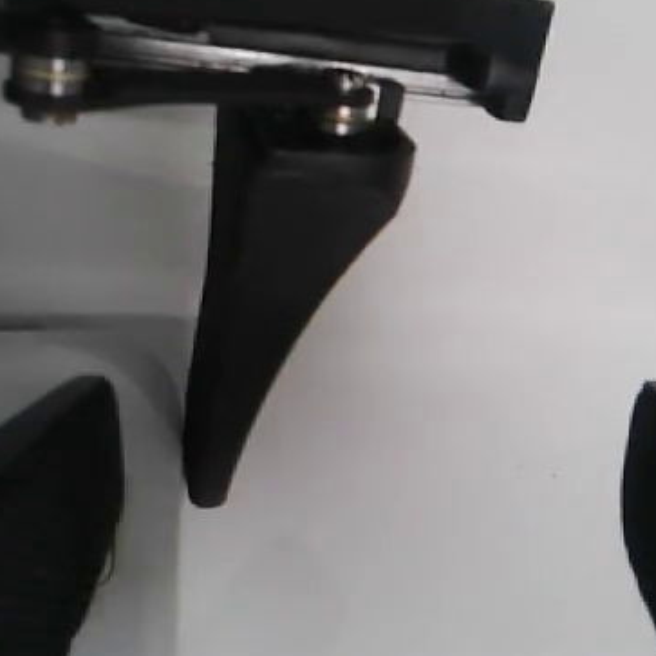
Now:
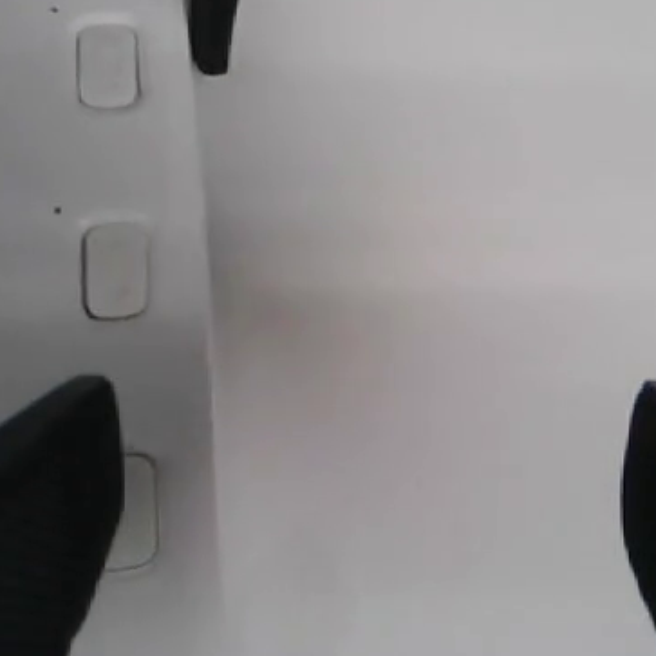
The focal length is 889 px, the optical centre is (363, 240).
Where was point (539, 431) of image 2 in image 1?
out of view
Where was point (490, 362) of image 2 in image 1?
out of view
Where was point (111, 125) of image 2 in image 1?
hidden
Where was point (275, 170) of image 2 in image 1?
[273, 603]
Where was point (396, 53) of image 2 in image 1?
[423, 438]
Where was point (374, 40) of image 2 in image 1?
[399, 421]
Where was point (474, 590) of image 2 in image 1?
out of view
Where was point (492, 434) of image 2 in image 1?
out of view
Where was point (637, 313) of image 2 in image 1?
out of view
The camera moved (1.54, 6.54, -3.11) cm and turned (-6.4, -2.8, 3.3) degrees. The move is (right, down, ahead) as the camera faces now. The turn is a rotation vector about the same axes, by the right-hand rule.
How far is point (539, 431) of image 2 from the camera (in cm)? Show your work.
In image 1: out of view, so can't triangulate
Estimated depth ≈ 19.6 cm
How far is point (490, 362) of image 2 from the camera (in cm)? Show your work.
In image 1: out of view, so can't triangulate
Estimated depth ≈ 19.9 cm
